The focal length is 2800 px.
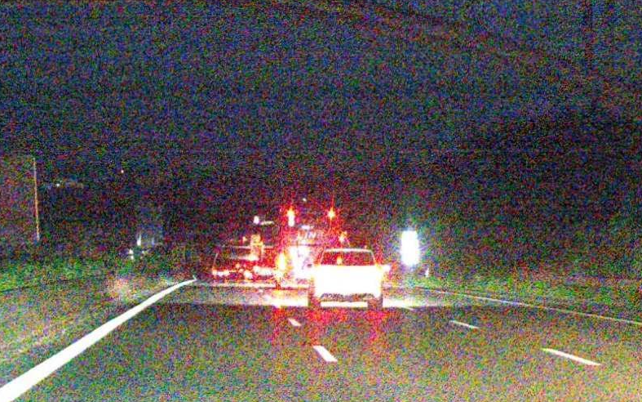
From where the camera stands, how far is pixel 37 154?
2573 inches

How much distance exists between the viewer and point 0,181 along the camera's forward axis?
214ft

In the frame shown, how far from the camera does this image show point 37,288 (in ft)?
151

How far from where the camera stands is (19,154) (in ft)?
214
